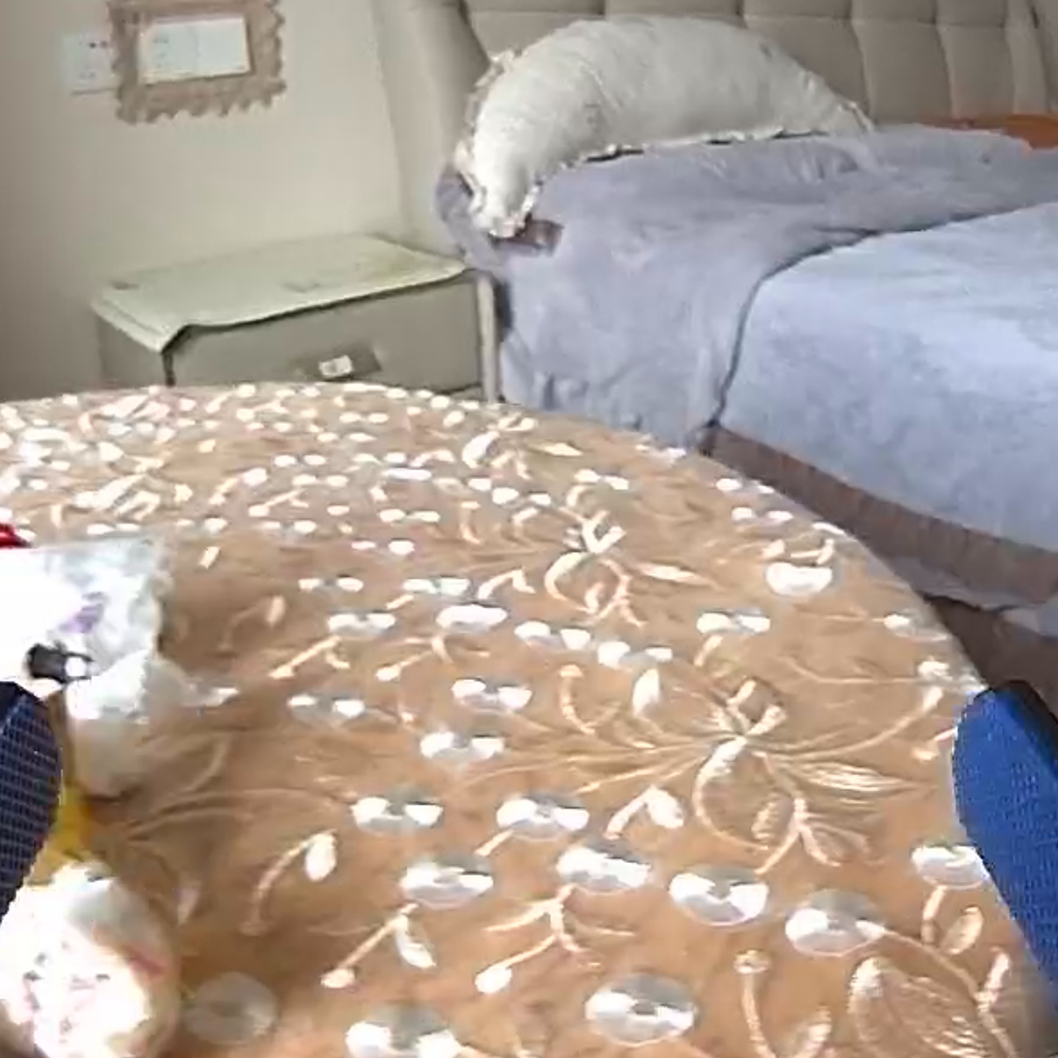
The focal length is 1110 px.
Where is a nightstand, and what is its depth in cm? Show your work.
Location: (348, 303)
Endpoints: (93, 306), (488, 316)
Apparent size = sqrt((488 - 93)^2 + (316 - 306)^2) = 395 px
Actual size ≈ 55.1 cm
Distance from the camera = focal length * actual size / apparent size = 1110 * 55.1 / 395 = 154.8 cm
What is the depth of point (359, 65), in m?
1.715
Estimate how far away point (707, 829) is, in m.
0.300
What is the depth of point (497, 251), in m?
1.514
